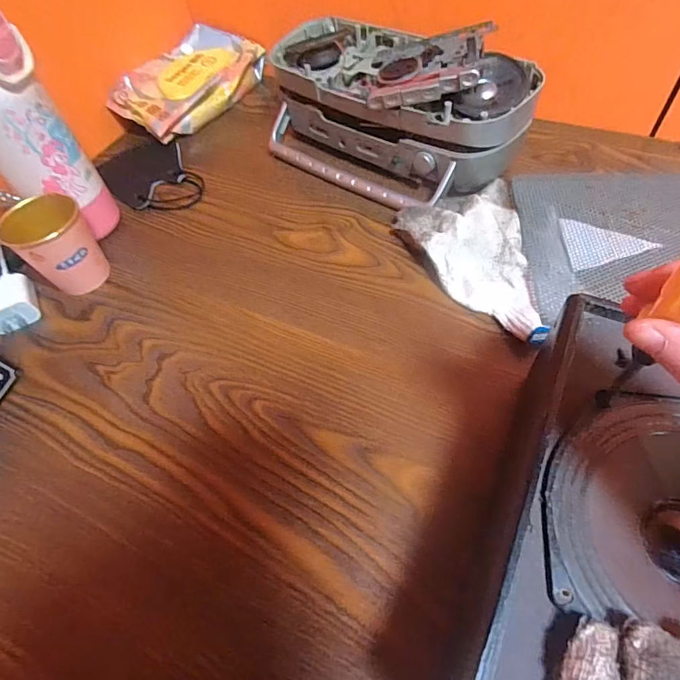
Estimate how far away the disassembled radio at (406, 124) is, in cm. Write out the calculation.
Edges: (277, 85), (544, 85)
Actual span ≈ 27.8 cm
Span in pixels = 544 − 277 = 267 px
Focal length ≈ 450 px
Distance from the camera = focal length × actual span / span in pixels = 450 × 27.8 / 267 = 46.9 cm
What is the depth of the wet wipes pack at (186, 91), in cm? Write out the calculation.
Edges: (131, 121), (249, 39)
Actual span ≈ 18.7 cm
Span in pixels = √((249 − 131)² + (121 − 39)²) = 144 px
Distance from the camera = focal length × actual span / span in pixels = 450 × 18.7 / 144 = 58.4 cm
